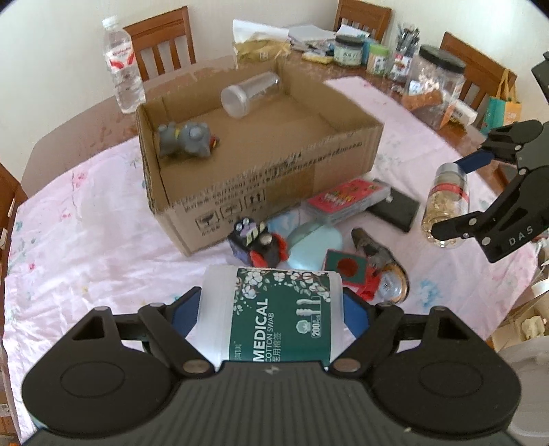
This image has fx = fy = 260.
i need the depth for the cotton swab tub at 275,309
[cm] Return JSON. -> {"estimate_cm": 12.8}
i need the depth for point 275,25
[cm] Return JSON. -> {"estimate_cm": 108.2}
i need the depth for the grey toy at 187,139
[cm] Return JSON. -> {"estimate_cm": 27.9}
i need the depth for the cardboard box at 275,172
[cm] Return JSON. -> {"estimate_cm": 21.9}
